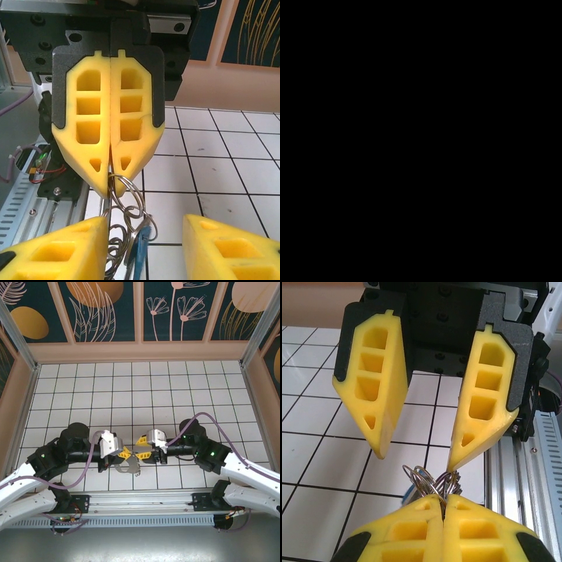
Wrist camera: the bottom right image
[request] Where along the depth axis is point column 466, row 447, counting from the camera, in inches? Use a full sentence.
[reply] Point column 466, row 447 has a depth from the camera of 3.8 inches.
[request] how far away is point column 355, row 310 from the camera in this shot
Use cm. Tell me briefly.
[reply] The depth of point column 355, row 310 is 10.9 centimeters.
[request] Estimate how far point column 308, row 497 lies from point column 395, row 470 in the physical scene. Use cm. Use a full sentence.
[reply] The real-world distance between point column 395, row 470 and point column 308, row 497 is approximately 13.9 centimeters.
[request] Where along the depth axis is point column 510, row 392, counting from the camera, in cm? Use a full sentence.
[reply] Point column 510, row 392 lies at roughly 9.8 centimeters from the camera.
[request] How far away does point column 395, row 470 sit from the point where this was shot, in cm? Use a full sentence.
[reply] In camera coordinates, point column 395, row 470 has a depth of 38.7 centimeters.
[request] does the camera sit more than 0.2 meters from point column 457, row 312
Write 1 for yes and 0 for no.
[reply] 0
